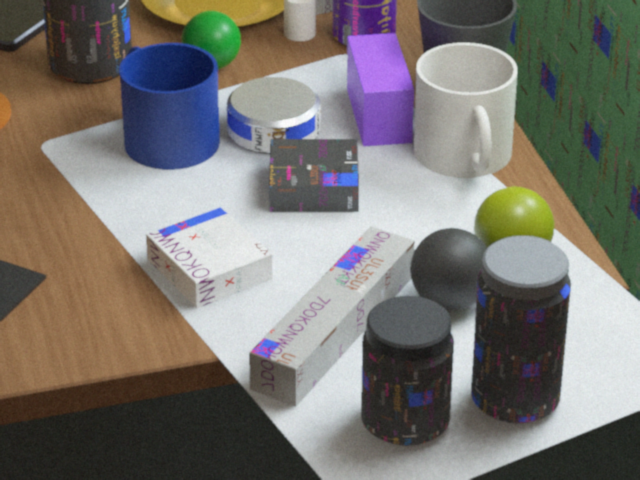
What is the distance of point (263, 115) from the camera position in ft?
5.906

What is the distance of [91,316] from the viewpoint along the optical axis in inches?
63.75

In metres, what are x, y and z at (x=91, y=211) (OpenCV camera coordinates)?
(-0.198, -0.025, 1.739)

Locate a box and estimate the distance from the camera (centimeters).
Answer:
(209, 257), 163.9 centimeters

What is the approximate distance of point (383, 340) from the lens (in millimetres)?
1441

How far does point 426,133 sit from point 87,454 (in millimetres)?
809

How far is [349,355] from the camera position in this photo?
157.9 centimetres

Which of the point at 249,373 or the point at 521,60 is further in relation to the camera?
the point at 521,60

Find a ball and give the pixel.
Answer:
[214,36]

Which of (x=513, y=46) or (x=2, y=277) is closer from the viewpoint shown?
(x=2, y=277)

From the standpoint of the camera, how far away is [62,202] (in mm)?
1750

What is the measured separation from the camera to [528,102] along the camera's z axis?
272.8 cm

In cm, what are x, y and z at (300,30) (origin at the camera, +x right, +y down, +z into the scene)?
(-1.9, -20.5, 197.0)

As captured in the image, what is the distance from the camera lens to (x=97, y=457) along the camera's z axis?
239.9cm

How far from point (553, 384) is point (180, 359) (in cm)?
29.4

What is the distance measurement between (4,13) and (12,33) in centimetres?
4.2

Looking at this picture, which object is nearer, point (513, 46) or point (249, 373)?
point (249, 373)

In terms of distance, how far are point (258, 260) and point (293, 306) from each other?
3.31 inches

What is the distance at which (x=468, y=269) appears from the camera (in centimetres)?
158.4
